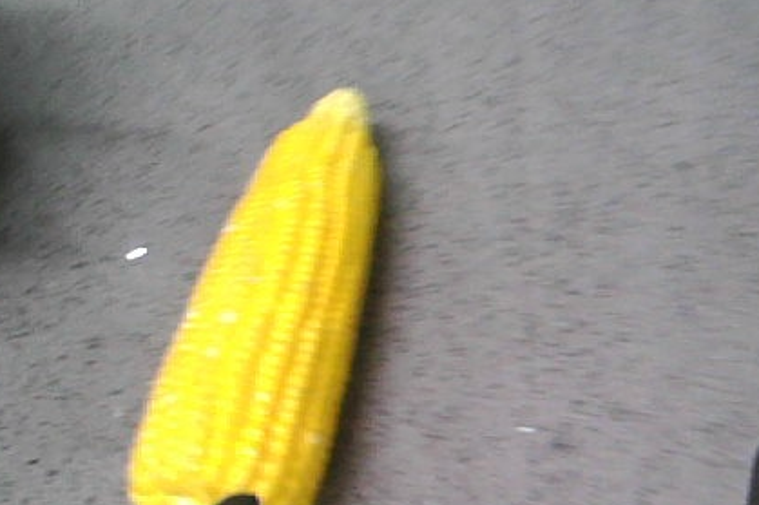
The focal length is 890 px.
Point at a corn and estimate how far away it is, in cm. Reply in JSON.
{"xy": [240, 419], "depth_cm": 24.0}
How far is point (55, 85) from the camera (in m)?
0.39
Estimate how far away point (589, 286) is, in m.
0.32
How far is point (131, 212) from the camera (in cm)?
34.8
